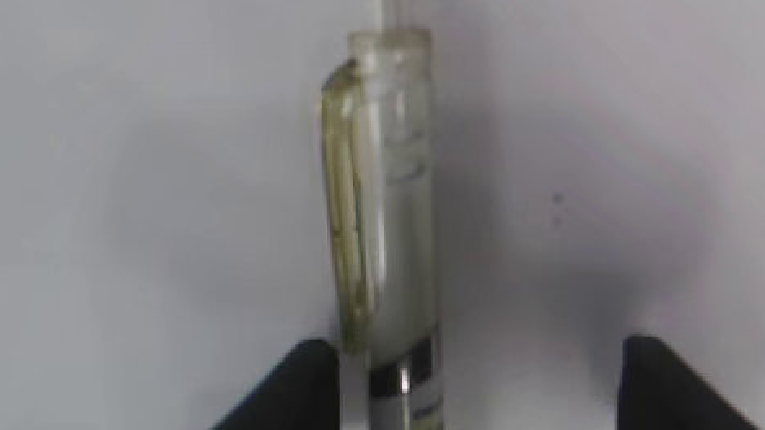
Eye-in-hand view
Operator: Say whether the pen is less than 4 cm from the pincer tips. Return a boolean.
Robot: True
